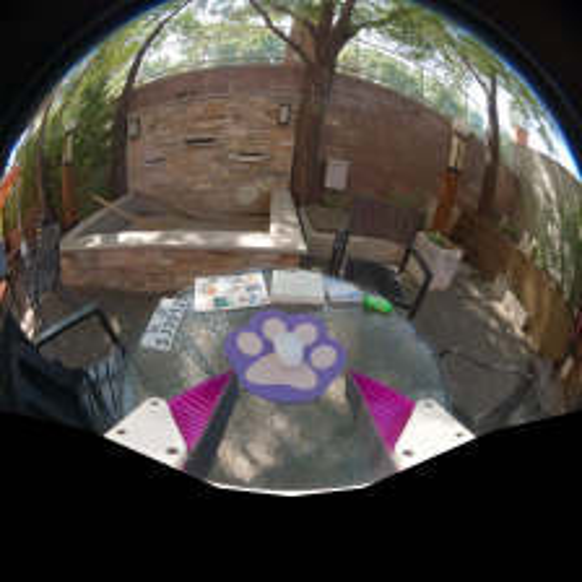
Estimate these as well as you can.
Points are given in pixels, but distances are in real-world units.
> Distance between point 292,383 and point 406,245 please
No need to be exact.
1.4 m
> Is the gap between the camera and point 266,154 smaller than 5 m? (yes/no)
Yes
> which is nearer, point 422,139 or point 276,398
Point 276,398
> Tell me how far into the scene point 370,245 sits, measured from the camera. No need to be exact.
2.5 m
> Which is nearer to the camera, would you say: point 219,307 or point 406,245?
Point 219,307
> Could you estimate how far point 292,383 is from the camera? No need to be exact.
0.4 m
